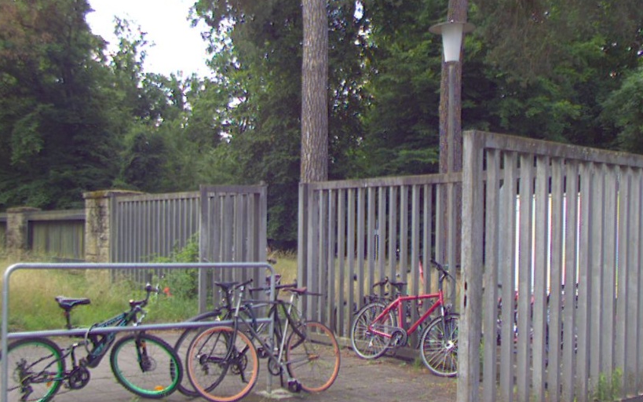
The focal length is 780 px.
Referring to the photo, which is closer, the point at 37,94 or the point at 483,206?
the point at 483,206

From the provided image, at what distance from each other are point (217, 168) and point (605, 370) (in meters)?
43.7

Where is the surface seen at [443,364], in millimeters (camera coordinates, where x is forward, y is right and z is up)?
(8821, 1383, -1798)

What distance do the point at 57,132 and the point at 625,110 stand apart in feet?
110

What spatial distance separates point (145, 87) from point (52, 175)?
3154 cm

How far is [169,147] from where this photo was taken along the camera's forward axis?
47.7 m

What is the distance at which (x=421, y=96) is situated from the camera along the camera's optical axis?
41.0 metres

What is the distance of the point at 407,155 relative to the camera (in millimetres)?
37359

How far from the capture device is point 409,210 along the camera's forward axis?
31.2ft

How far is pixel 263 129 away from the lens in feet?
134

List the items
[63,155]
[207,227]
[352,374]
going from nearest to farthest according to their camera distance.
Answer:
[352,374]
[207,227]
[63,155]

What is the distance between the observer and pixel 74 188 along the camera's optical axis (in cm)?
4535

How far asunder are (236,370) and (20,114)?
47250 mm

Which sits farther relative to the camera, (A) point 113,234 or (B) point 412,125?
(B) point 412,125

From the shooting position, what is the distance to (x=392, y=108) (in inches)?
1574

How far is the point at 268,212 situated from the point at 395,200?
2.71 meters

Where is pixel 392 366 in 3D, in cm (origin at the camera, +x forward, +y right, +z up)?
(878, 81, -181)

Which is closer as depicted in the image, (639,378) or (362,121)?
(639,378)

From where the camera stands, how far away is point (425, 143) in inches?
1568

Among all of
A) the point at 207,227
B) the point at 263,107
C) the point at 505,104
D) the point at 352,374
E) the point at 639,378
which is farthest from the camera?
the point at 263,107

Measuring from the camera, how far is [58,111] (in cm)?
4826

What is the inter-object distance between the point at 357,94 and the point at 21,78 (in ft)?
69.0

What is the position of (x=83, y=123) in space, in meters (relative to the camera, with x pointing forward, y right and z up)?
(49.21, -15.06, 4.70)
